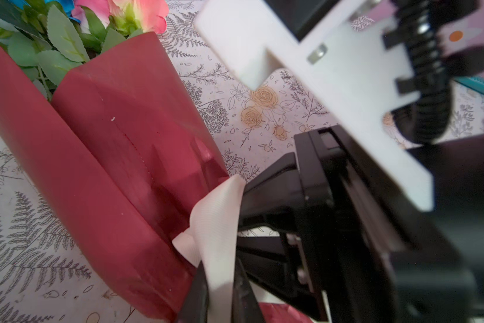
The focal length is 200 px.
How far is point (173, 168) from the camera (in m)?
0.140
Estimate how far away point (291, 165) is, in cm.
9.5
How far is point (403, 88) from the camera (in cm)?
6.7
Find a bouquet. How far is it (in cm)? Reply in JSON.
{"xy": [111, 143], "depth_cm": 14.9}
